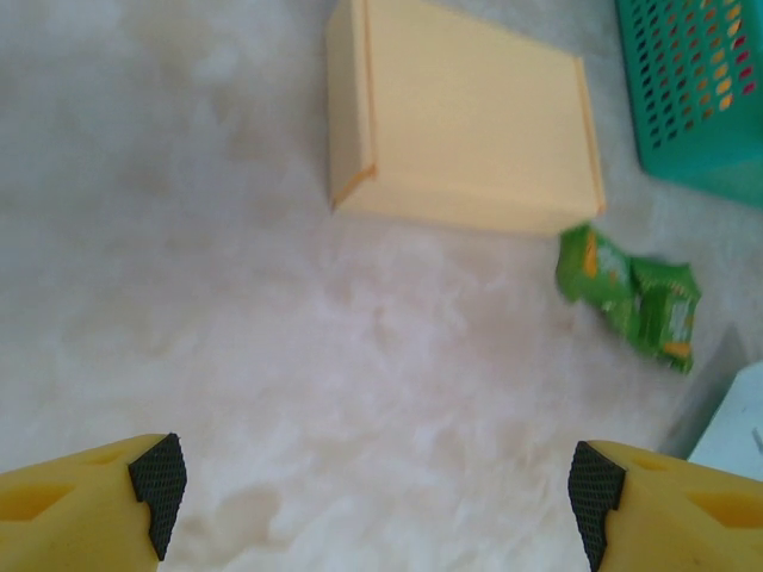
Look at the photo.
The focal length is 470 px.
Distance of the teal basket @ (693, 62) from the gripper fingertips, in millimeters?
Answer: Roughly 365 millimeters.
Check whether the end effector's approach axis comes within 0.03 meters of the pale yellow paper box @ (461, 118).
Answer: No.
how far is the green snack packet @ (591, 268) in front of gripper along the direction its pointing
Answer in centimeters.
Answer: Roughly 19.3 centimeters.
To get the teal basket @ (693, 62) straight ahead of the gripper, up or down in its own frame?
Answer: Up.
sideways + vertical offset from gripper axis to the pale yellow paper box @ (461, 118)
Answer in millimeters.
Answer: 41 millimeters to the right, then 47 millimeters up.
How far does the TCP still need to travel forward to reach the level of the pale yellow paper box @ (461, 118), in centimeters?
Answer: Roughly 17.4 centimeters.
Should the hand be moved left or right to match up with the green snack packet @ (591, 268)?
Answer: Right.
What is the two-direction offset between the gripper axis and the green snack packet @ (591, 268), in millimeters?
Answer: 131 millimeters to the right, then 41 millimeters down.
